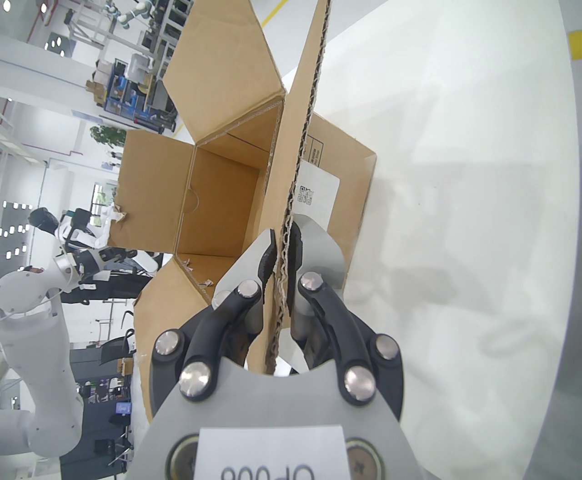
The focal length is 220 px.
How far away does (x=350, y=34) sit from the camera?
343 mm

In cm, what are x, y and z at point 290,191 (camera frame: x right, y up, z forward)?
(0.4, 2.1, 11.4)

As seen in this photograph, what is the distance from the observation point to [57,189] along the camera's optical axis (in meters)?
5.040

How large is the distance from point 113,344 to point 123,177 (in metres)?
2.891

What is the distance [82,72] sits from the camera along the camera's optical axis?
4.413 meters

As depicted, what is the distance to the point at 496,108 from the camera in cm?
18.7

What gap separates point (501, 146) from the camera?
0.183 m

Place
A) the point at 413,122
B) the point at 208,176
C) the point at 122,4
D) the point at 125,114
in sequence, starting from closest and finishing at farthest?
1. the point at 413,122
2. the point at 208,176
3. the point at 122,4
4. the point at 125,114

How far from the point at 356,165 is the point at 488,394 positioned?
256mm

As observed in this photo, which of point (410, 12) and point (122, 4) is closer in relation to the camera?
point (410, 12)

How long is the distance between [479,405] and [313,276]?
0.234 m

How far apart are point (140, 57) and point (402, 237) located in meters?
6.001

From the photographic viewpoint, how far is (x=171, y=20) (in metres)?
3.739

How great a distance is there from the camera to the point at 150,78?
4306mm

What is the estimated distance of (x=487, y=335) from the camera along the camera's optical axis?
178mm

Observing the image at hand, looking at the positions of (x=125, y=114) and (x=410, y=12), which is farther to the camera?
(x=125, y=114)

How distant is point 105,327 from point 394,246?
653.4cm

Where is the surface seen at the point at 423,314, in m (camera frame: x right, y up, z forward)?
(0.151, -0.088, 0.222)

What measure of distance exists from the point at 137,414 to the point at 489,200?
566.3cm

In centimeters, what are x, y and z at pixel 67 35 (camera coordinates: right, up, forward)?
(-451.7, 417.0, 402.3)

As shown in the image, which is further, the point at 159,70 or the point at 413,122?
the point at 159,70

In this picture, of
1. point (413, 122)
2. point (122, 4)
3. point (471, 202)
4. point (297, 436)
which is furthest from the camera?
point (122, 4)

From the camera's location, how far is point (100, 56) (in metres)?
4.201
